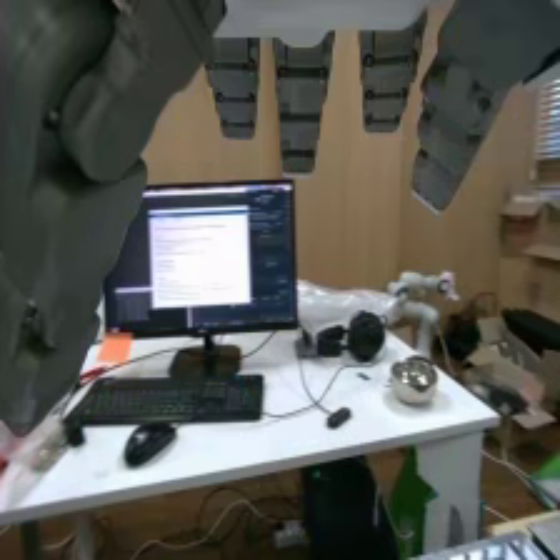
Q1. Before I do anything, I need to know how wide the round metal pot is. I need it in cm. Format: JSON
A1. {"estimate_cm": 10.5}

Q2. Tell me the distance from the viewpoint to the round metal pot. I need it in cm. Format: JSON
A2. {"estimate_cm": 80.8}

